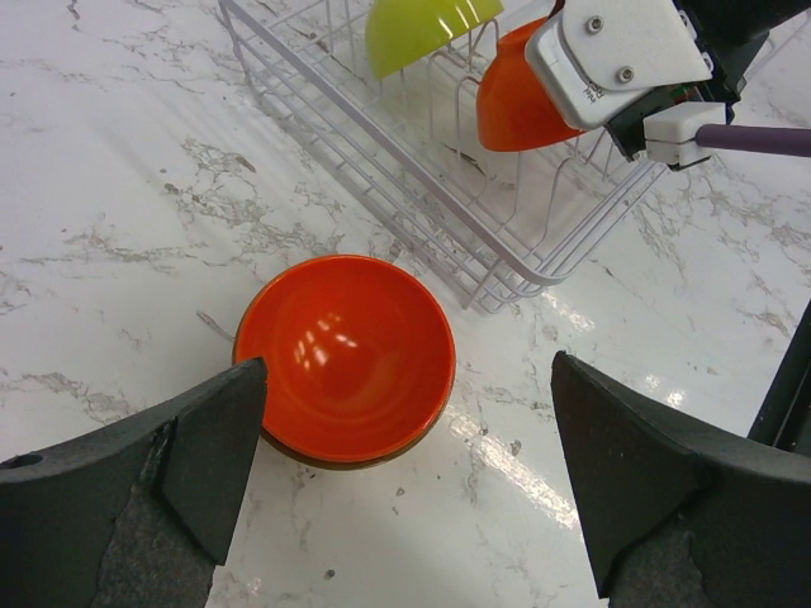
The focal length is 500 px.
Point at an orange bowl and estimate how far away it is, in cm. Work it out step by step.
Position in the image: (352, 338)
Edge pixels: (306, 262), (391, 455)
Size in pixels = √((391 − 306)² + (455 − 262)²) = 211 px
Actual size ≈ 11.2 cm
Depth = focal length × actual size ÷ size in pixels = 500 × 11.2 ÷ 211 = 26.5 cm
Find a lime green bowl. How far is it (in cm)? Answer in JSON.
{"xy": [407, 31], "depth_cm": 34.4}
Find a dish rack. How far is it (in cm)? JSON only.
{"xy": [502, 224], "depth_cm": 40.8}
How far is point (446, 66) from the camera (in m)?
0.467
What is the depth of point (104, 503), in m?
0.072
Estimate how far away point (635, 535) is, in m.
0.093
